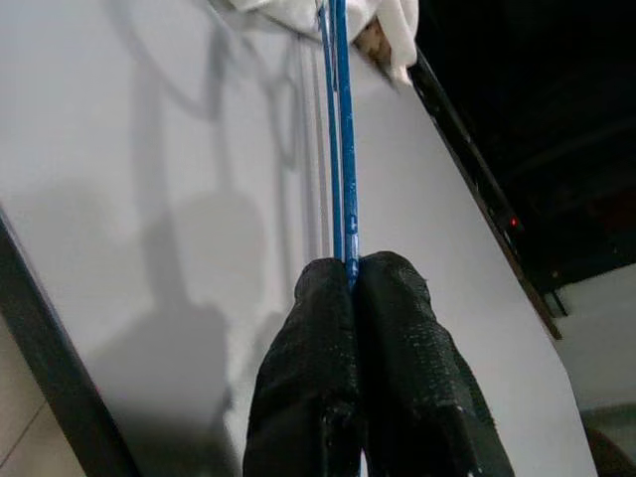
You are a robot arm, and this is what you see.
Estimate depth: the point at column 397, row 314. Close to 0.069 metres.
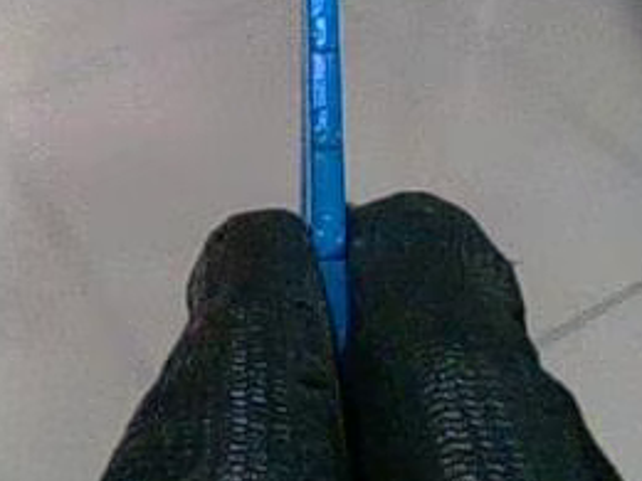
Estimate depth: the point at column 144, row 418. Close to 0.068 metres.
